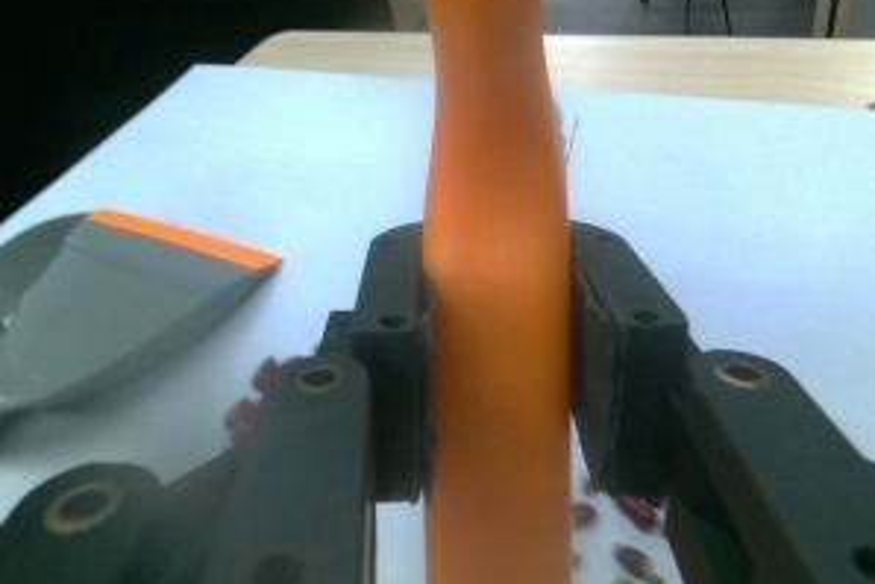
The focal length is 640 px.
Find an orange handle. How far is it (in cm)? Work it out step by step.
Position in the image: (497, 206)
Edge pixels: (424, 238), (568, 235)
Apparent size = sqrt((568 - 424)^2 + (238 - 235)^2) = 144 px
True size: about 2.0 cm
Distance from the camera = focal length * true size / apparent size = 640 * 2.0 / 144 = 8.9 cm
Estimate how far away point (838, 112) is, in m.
0.322
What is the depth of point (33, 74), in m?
1.142
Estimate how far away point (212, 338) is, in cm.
32.5
